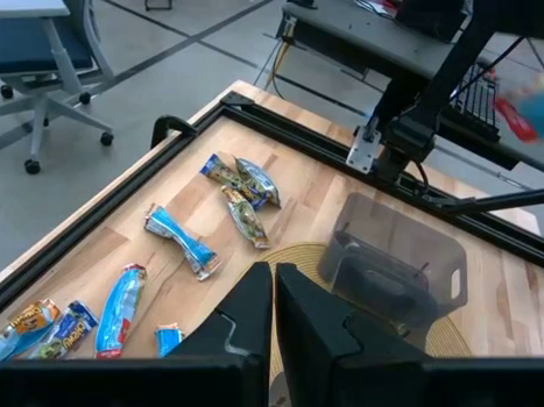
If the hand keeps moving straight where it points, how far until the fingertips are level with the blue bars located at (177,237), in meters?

0.383 meters.

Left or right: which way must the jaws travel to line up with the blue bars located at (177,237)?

Left.

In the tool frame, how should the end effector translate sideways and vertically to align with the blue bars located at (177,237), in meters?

0.096 meters left and 0.156 meters down.

